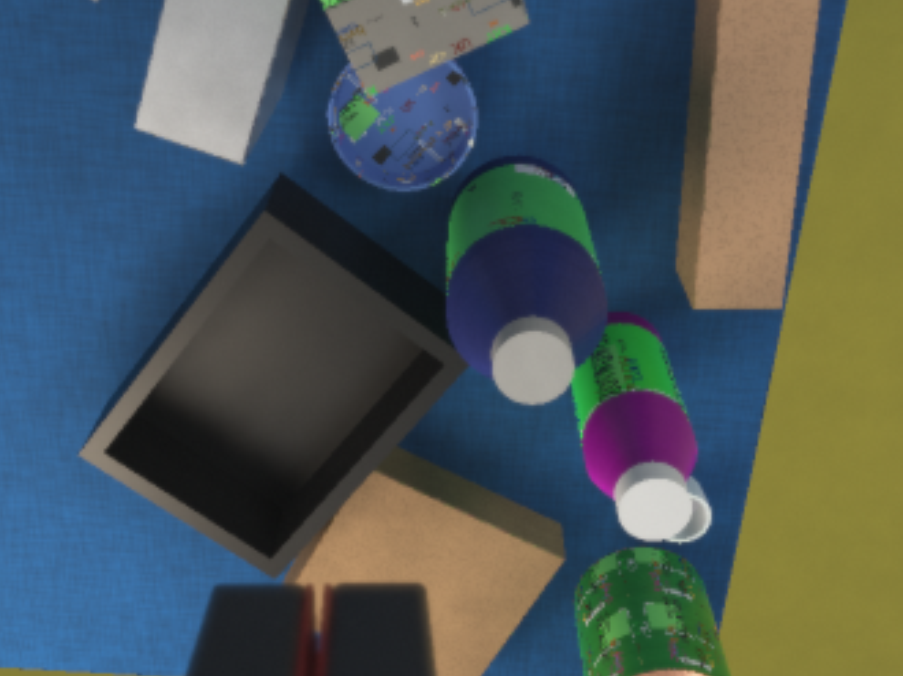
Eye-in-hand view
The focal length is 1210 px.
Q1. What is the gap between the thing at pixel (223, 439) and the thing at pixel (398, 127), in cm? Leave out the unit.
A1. 3

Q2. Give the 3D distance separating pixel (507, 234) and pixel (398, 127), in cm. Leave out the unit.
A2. 11

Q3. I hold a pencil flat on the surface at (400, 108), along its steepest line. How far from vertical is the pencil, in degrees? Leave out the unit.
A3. 90

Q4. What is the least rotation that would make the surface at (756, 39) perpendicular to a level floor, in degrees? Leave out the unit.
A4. 90

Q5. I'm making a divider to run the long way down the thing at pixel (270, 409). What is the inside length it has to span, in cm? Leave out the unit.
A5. 14

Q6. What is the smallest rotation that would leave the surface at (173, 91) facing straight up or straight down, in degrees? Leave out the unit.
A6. 0

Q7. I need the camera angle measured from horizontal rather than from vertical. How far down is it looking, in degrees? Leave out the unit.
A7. 65

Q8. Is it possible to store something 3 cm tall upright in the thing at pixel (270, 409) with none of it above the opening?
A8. Yes.

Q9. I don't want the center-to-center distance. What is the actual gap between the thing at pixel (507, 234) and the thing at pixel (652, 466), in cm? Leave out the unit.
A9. 3

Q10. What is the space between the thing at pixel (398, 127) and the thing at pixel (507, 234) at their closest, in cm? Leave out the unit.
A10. 1

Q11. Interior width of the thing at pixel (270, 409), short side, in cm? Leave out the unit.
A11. 10

